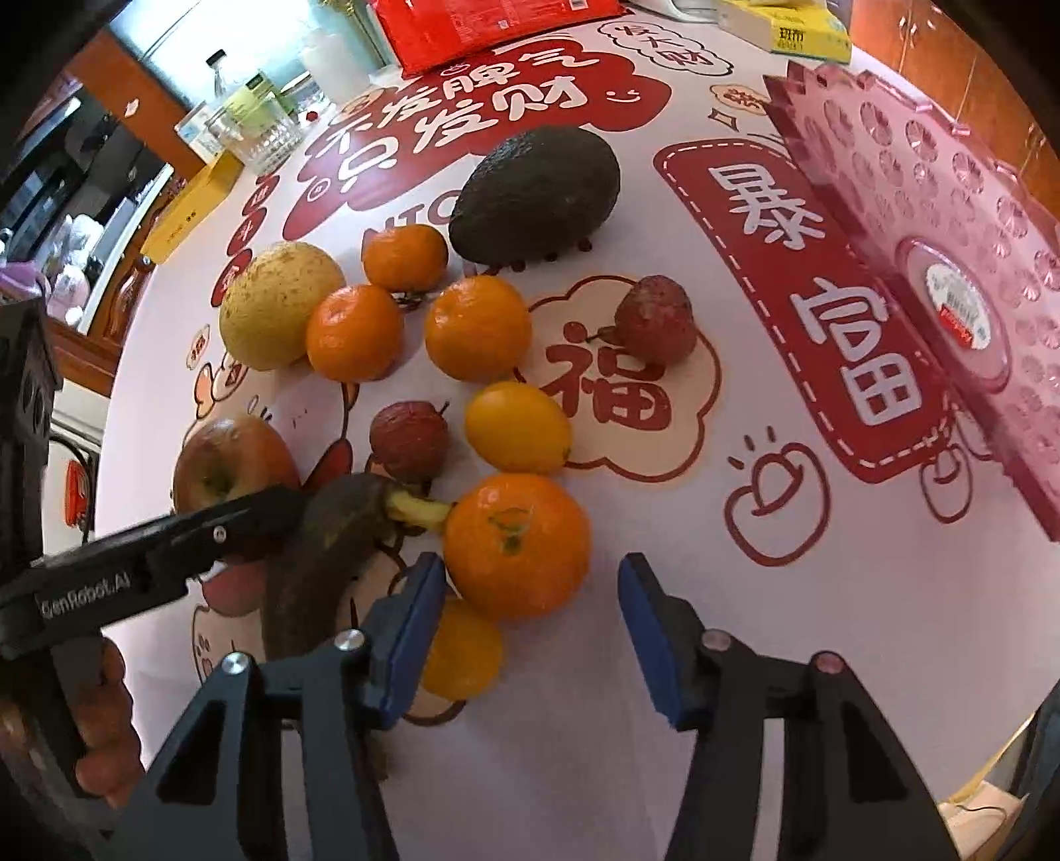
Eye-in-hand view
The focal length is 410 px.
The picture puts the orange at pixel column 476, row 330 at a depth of 13.2 cm.
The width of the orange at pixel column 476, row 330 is 3.9 cm.
